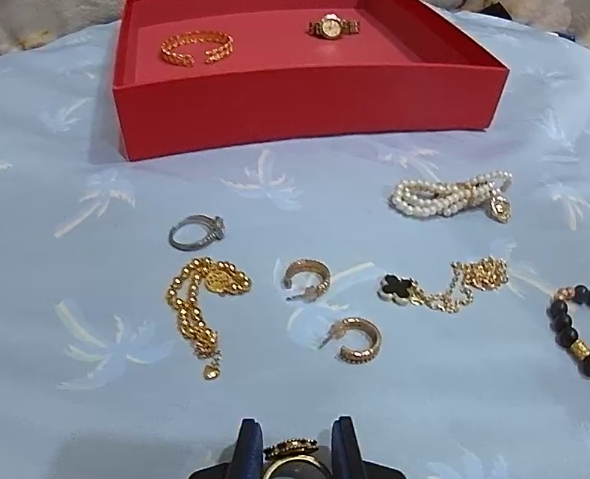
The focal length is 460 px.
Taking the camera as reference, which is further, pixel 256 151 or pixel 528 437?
pixel 256 151

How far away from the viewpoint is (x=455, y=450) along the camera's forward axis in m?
0.13

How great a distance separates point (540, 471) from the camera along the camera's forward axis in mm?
118

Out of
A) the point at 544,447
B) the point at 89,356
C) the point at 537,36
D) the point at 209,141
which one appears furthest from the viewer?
the point at 537,36

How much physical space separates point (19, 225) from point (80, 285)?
66 millimetres

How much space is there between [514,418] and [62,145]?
0.936ft

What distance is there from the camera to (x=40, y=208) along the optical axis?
0.706 feet

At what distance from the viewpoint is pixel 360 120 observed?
271 mm

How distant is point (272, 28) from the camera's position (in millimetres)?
398

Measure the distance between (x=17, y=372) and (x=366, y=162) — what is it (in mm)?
203

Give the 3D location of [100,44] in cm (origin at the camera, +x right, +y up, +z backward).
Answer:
(-18.7, 19.8, -39.5)

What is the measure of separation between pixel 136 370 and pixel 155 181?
0.386 feet

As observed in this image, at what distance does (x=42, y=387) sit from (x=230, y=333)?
2.77 inches

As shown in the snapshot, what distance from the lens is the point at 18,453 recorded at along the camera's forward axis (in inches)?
4.51

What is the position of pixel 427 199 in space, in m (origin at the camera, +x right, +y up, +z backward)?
(0.066, 0.022, -0.226)

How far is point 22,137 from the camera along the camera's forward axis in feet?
0.90

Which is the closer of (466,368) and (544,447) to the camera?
(544,447)

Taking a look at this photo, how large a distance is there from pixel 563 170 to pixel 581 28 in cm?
43.1

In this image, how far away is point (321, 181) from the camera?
238mm

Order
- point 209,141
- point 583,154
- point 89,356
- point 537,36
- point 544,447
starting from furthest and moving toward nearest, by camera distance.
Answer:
point 537,36
point 583,154
point 209,141
point 89,356
point 544,447

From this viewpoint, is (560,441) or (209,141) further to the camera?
(209,141)

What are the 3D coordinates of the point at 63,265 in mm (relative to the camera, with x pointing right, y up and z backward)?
(-101, -9, -182)

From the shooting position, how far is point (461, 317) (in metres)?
0.17
